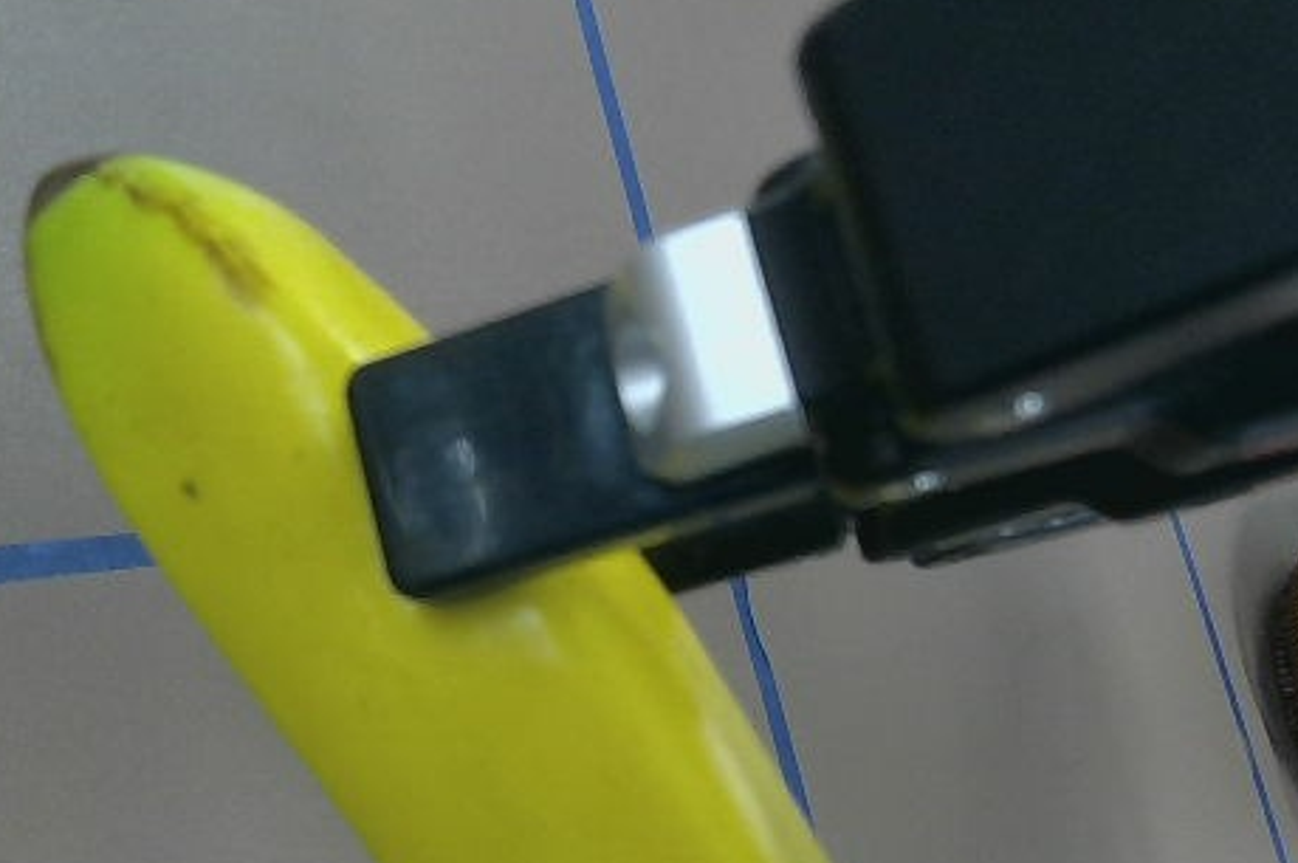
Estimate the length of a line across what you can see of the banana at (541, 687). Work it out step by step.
Real size ≈ 3.8 cm
Edge pixels: (343, 811), (674, 606)
Apparent size = √((674 − 343)² + (811 − 606)²) = 389 px
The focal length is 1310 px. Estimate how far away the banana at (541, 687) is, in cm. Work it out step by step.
Depth = focal length × real size ÷ apparent size = 1310 × 3.8 ÷ 389 = 12.8 cm
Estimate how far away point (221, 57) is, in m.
0.434
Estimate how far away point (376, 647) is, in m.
0.120
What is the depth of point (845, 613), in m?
0.576
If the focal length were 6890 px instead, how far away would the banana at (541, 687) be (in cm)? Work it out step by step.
Depth = focal length × real size ÷ apparent size = 6890 × 3.8 ÷ 389 = 67.3 cm
